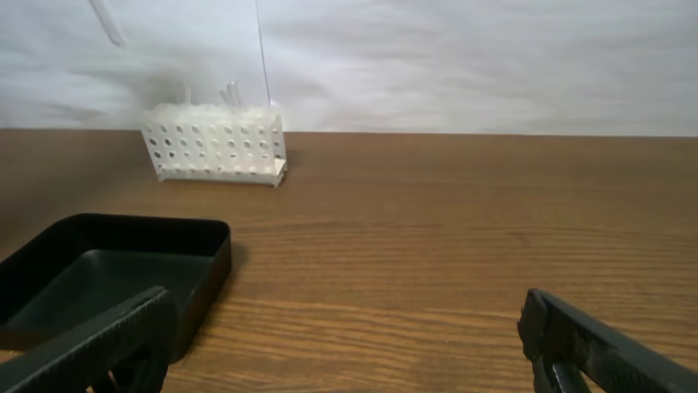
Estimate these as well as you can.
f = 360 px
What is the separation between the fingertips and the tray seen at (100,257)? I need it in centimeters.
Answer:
approximately 37.2 cm
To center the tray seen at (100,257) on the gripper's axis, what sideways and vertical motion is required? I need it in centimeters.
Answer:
left by 26.0 cm, down by 15.3 cm
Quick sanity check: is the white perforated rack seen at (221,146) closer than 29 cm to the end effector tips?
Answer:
no
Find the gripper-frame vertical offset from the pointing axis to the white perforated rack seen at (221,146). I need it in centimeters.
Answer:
down by 8.5 cm
